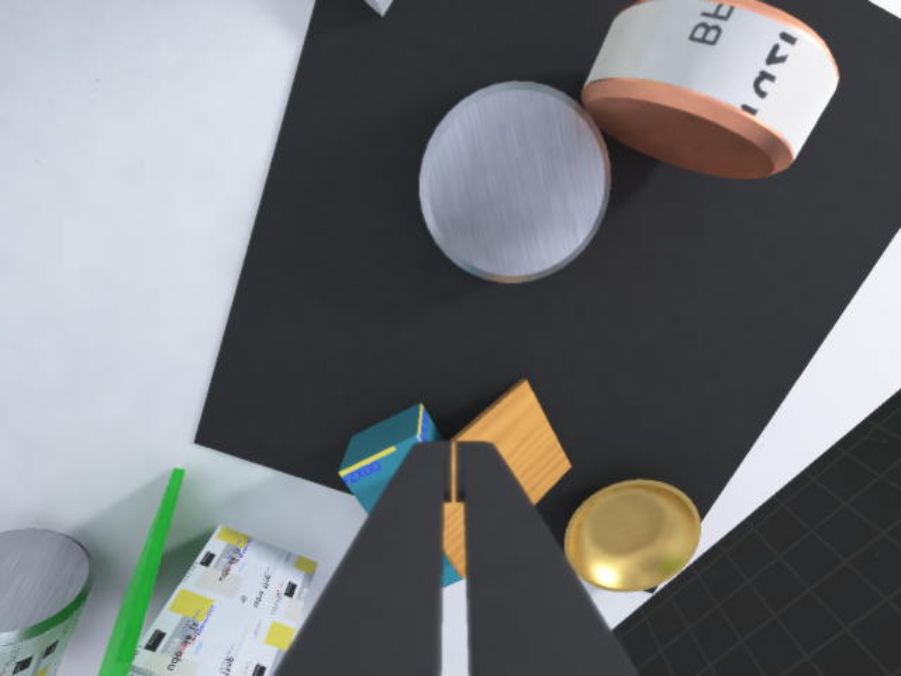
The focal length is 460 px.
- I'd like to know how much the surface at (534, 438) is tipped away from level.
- 33 deg.
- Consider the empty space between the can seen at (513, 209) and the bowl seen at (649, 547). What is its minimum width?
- 13.4 centimeters.
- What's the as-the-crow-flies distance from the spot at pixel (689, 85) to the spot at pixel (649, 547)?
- 26.8 centimeters.
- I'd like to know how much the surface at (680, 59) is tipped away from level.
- 34 deg.
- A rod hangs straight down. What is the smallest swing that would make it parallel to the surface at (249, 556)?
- 0 deg.
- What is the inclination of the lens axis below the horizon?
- 73 deg.
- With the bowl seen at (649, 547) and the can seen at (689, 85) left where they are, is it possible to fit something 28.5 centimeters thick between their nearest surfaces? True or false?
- False.
